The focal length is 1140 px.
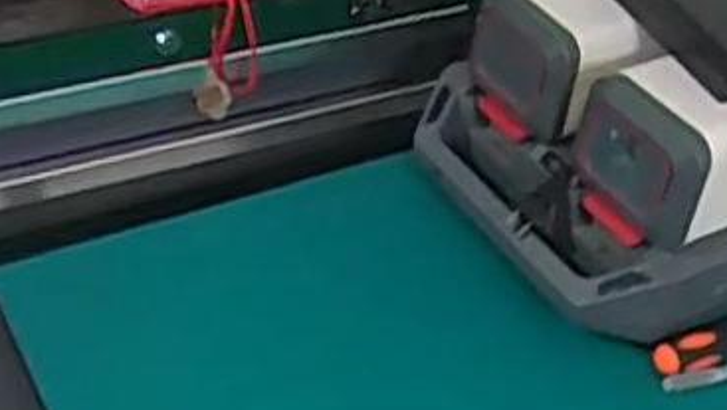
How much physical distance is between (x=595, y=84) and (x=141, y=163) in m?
0.374

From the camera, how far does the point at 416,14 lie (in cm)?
99.5

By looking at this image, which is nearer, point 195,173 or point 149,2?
point 149,2

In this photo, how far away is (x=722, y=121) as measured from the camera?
0.756 m

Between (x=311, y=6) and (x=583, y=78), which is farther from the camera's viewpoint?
(x=311, y=6)

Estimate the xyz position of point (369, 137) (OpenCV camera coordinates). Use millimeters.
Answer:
(5, -61, 1043)

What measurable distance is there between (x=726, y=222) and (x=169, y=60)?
16.81 inches

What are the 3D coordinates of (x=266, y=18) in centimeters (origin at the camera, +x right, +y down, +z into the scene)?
(-7.8, -14.9, 91.3)

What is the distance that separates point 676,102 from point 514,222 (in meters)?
0.143

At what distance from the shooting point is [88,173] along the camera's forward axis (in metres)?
0.927

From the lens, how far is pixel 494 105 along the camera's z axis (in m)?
0.905

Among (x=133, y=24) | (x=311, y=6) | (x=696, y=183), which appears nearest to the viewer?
(x=696, y=183)

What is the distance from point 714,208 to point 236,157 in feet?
1.328

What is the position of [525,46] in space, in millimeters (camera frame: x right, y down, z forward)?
(123, -120, 874)

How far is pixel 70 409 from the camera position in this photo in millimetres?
939

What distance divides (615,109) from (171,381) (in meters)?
0.415

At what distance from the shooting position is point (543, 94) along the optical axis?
2.869 ft

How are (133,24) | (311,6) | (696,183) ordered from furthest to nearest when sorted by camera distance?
(311,6)
(133,24)
(696,183)

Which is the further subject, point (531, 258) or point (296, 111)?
point (296, 111)

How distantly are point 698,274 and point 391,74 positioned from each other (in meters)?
0.343

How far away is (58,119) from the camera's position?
87.0 centimetres

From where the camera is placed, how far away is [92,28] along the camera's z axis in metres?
0.813

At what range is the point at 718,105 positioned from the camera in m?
0.763
